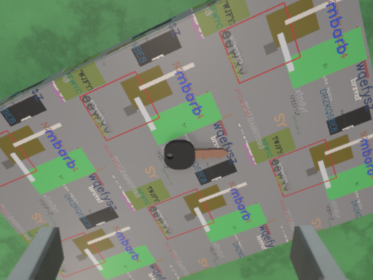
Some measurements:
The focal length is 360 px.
**Question:** Tell me the distance from the viewpoint to the key seen at column 188, row 154. Use m. Number only.
**Answer:** 0.215

**Question:** Which is nearest the camera out of the surface at column 359, row 258 and the book seen at column 203, row 89?
**Answer:** book seen at column 203, row 89

**Question:** am i right that the surface at column 169, row 30 is further from camera than the surface at column 313, row 205
**Answer:** No.

**Question:** Can you tell if the surface at column 55, row 132 is more than 0.33 meters away from the camera?
**Answer:** No.

**Question:** Tell me how far into the scene the surface at column 302, row 124 sits, measured from the camera. Use m. Number only.
**Answer:** 0.212

**Question:** Compute the depth of the surface at column 102, row 137 in camera coordinates. Use m. Number only.
**Answer:** 0.212

**Question:** Please tell me the depth of the surface at column 127, row 57 as seen from the camera. Use m. Number only.
**Answer:** 0.192

**Question:** Let me check the distance from the surface at column 359, row 258 to the book seen at column 203, row 89. Use m. Number only.
**Answer:** 0.206

